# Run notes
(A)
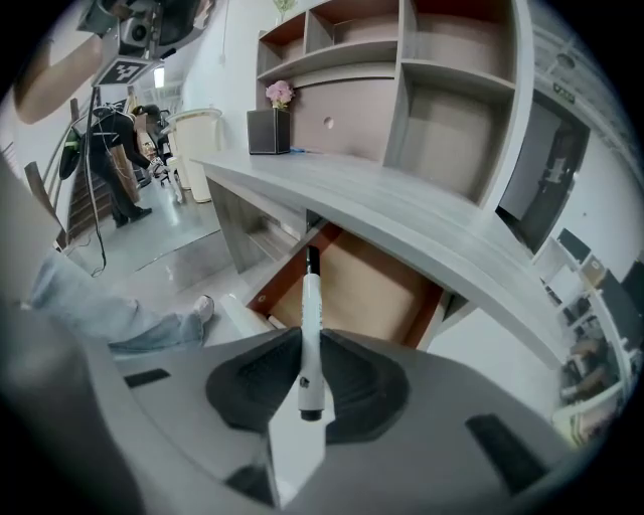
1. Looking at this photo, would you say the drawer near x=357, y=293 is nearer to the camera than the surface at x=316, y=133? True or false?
True.
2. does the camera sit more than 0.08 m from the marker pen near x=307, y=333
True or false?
True.
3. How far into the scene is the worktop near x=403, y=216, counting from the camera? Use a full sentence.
Relative to the camera, the worktop near x=403, y=216 sits at a depth of 0.105 m.
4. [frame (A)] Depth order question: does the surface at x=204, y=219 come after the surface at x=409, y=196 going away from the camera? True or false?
True.
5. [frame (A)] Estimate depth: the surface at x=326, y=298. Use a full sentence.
The surface at x=326, y=298 is at a depth of 0.217 m.
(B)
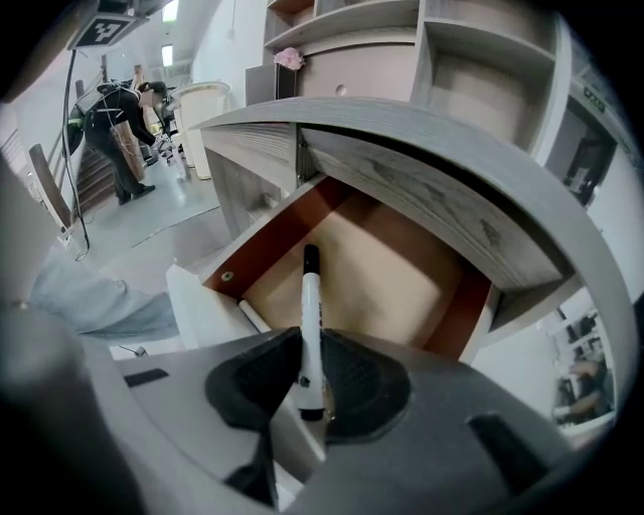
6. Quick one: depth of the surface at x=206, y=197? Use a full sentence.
From the viewpoint of this photo, the surface at x=206, y=197 is 0.845 m away.
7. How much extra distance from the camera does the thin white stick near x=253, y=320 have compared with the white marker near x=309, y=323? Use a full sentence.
The thin white stick near x=253, y=320 sits deeper in the scene than the white marker near x=309, y=323, by 0.035 m.
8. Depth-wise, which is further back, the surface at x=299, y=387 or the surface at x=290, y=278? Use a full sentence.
Of the surface at x=299, y=387 and the surface at x=290, y=278, the more distant from the viewpoint is the surface at x=290, y=278.
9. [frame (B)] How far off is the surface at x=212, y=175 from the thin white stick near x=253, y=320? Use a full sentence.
Between the thin white stick near x=253, y=320 and the surface at x=212, y=175, the distance is 0.694 m.
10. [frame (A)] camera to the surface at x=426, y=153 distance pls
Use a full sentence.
The surface at x=426, y=153 has a depth from the camera of 0.326 m.
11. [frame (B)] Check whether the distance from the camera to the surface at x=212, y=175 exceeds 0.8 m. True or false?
False.
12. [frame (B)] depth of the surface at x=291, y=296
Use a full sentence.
The photo places the surface at x=291, y=296 at a depth of 0.155 m.
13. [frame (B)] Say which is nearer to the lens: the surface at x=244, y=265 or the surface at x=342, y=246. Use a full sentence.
Measured from the camera, the closer of the surface at x=244, y=265 and the surface at x=342, y=246 is the surface at x=244, y=265.
